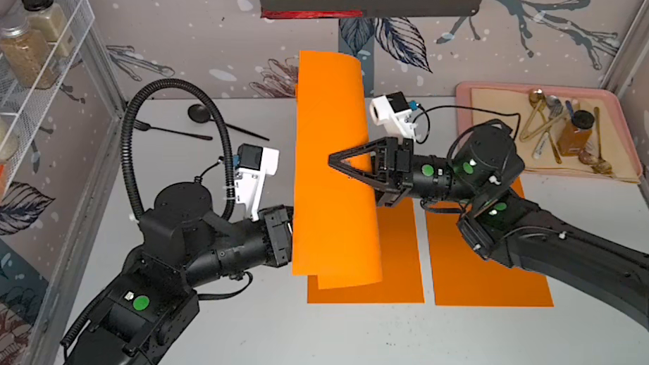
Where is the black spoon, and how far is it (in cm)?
(197, 113), 118.4 cm
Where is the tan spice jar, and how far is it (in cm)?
(42, 14), 81.5 cm
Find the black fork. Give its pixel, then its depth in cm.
(139, 125), 119.8 cm
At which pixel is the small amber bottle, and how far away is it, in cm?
(574, 139), 107.2 cm
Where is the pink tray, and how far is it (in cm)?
(464, 91), 124.4 cm
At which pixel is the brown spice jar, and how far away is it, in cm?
(27, 49), 76.0 cm
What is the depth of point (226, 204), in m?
0.606
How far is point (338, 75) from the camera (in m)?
0.684
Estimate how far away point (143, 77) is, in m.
1.227
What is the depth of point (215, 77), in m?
1.236
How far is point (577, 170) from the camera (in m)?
1.085
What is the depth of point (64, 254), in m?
1.032
